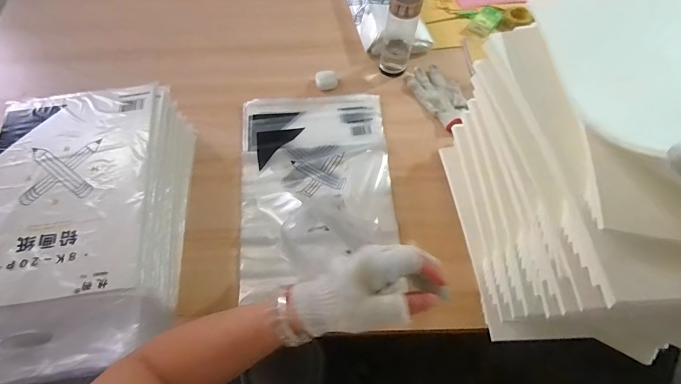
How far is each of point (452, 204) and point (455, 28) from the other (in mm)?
503

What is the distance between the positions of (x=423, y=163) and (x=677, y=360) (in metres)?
1.23

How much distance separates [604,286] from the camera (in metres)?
0.35

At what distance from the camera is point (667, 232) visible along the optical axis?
1.102 ft

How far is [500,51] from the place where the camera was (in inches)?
20.22

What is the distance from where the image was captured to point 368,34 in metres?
0.90

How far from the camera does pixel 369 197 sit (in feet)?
2.19

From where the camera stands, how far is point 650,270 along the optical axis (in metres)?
0.34

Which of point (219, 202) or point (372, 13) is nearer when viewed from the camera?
point (219, 202)

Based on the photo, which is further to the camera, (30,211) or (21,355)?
(30,211)

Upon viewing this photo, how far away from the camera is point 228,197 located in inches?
28.22

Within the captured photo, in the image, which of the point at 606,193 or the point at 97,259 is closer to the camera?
the point at 606,193

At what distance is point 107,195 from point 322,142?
415 mm

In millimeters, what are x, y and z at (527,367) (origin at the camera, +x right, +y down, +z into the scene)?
(660, 625, 1390)

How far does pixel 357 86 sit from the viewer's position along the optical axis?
0.87 metres

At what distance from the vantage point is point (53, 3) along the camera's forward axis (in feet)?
2.84

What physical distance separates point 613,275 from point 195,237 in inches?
23.74

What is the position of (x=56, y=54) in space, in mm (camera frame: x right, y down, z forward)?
(-739, -357, 899)

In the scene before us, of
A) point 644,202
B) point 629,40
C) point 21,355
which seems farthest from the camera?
point 629,40

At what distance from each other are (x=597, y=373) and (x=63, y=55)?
6.335ft

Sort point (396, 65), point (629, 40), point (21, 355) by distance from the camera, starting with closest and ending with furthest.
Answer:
point (21, 355)
point (629, 40)
point (396, 65)

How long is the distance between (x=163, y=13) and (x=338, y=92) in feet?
1.99

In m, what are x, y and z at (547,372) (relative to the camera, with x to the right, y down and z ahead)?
(0.721, 0.634, 1.383)
